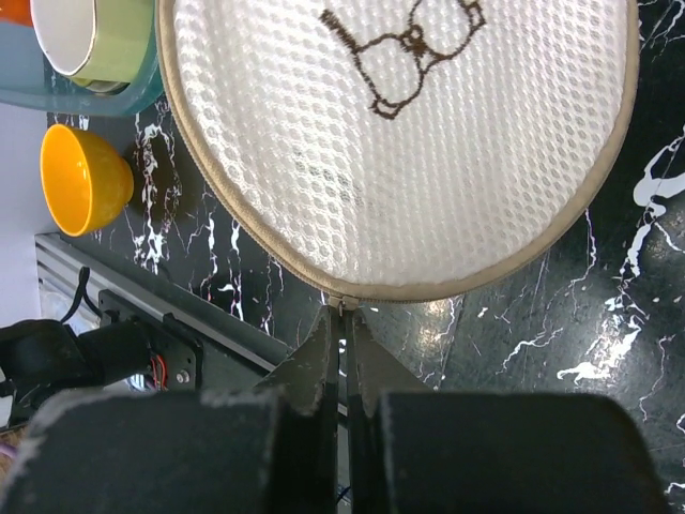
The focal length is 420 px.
depth to the surface at (309, 85): 12 cm
nearer of the surface at (507, 27) and the surface at (184, 183): the surface at (507, 27)
the surface at (103, 32) z-depth: 25 cm
d(the surface at (103, 32), the surface at (184, 183)): 17 cm
the surface at (468, 382) distance from viewpoint: 27 cm
nearer the camera, the surface at (348, 263) or the surface at (102, 243): the surface at (348, 263)
3D distance between the surface at (468, 382) and the surface at (102, 243): 47 cm
